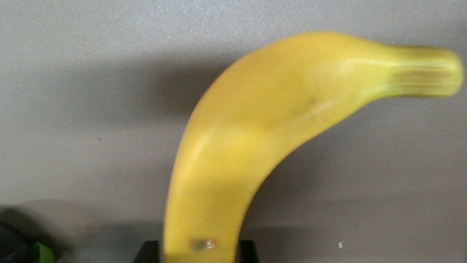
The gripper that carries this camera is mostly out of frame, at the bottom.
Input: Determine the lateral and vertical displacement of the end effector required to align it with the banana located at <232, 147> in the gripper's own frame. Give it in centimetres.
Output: 1.5 right and 6.5 up
